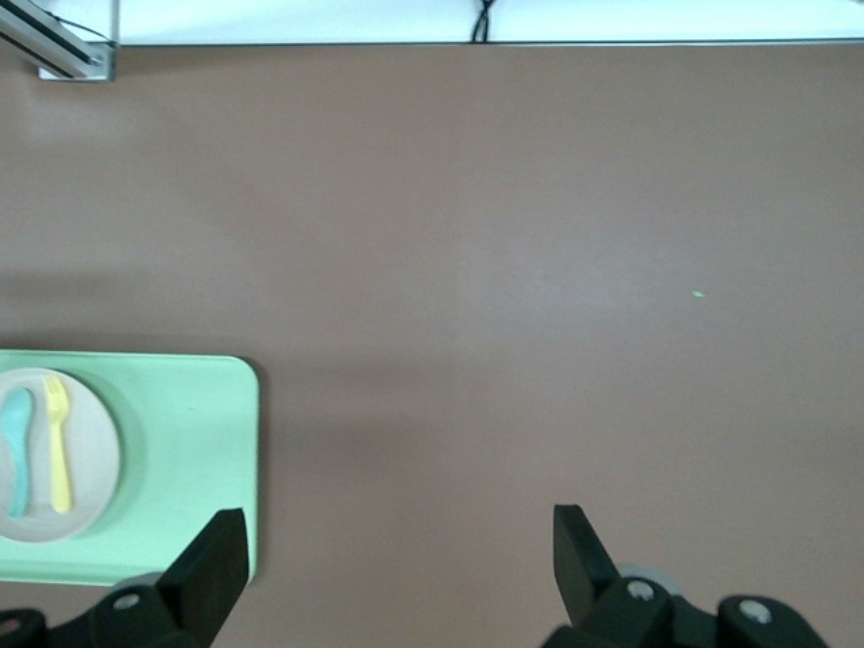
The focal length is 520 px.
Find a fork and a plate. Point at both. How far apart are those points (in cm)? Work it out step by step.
Fork: at (56, 392), depth ≈ 58.2 cm
Plate: at (91, 444), depth ≈ 59.0 cm
Offset in the image plane ≈ 7.0 cm
Depth offset = 59.0 − 58.2 = 0.8 cm
Straight-line distance = √(offset in the image plane² + depth offset²) = √(7.0² + 0.8²) = 7.0 cm
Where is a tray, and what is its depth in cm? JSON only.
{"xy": [184, 411], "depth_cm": 58.9}
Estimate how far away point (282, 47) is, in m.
0.577
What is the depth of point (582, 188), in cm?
55.6
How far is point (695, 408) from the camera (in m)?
0.553
